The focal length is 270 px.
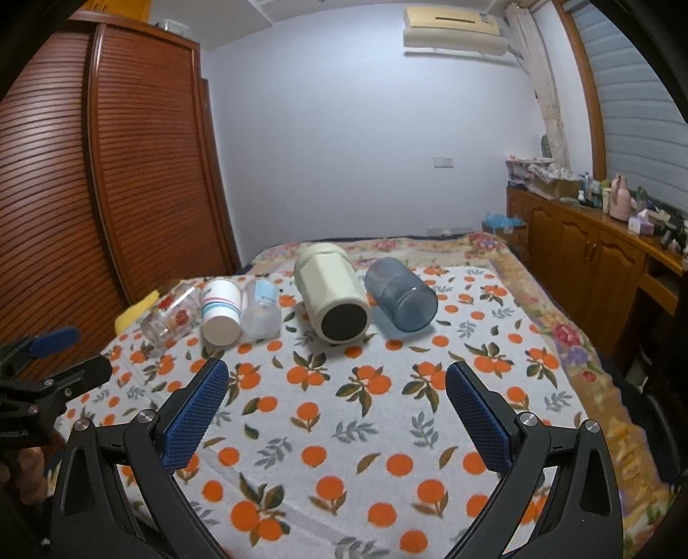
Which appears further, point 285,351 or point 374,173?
point 374,173

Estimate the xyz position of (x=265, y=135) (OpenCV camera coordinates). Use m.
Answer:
(-0.620, -1.296, 1.959)

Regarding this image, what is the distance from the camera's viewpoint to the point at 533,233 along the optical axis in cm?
148.8

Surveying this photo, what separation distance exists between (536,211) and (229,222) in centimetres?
256.3

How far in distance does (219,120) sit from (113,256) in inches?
75.43

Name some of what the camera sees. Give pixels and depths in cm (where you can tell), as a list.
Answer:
- blue translucent cup (400, 293): 30.5 cm
- big cream mug (331, 293): 29.2 cm
- clear plastic cup (260, 312)
- floral quilt (568, 336)

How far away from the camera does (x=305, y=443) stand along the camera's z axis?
0.646ft

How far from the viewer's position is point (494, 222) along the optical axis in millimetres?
1686

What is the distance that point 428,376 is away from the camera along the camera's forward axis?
250mm

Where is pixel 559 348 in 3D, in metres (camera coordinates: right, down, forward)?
(0.605, 0.170, 0.519)

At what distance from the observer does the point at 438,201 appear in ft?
6.663

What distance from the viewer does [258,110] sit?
1.855m

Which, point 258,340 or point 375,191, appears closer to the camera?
point 258,340

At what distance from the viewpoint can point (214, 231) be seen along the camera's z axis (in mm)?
1301

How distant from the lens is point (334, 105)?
1.781 metres

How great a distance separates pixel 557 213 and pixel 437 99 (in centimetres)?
126.6

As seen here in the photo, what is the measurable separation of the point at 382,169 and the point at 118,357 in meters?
2.108

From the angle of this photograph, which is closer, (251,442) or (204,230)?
(251,442)
